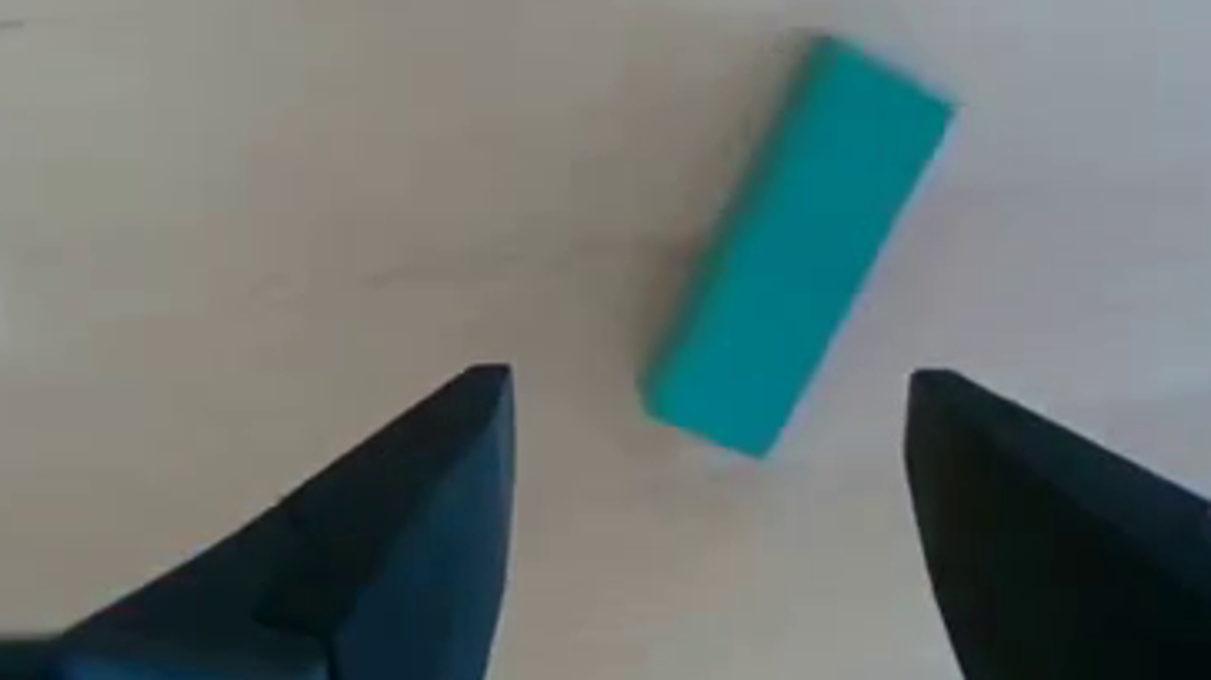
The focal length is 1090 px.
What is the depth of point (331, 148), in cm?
18.8
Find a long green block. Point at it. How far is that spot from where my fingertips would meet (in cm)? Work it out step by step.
Where the fingertips would meet: pixel (728, 405), depth: about 10.9 cm
Long green block: pixel (842, 161), depth: about 18.8 cm
Forward = object depth - fingertip depth = 18.8 - 10.9 = 7.9 cm
Right of the fingertips: about 2.7 cm
Down from the fingertips: about -2.9 cm
Total distance = sqrt(forward^2 + right^2 + down^2) = sqrt(7.9^2 + 2.7^2 + (-2.9)^2) = 8.8 cm
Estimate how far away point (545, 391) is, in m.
0.203
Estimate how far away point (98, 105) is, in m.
0.181
